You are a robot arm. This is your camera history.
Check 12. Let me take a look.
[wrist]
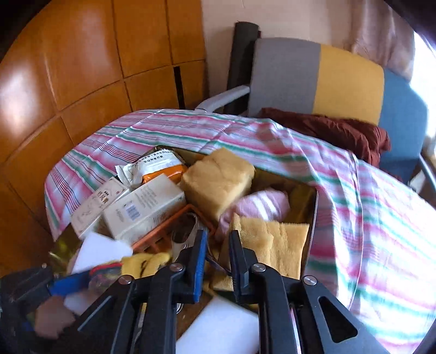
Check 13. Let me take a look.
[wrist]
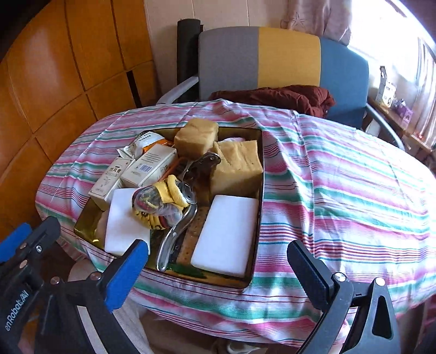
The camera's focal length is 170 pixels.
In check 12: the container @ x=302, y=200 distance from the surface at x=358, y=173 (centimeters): 22
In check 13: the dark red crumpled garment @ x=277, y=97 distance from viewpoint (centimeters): 60
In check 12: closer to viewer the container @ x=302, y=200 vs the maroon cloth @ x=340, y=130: container
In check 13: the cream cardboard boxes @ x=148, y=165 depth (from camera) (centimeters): 25
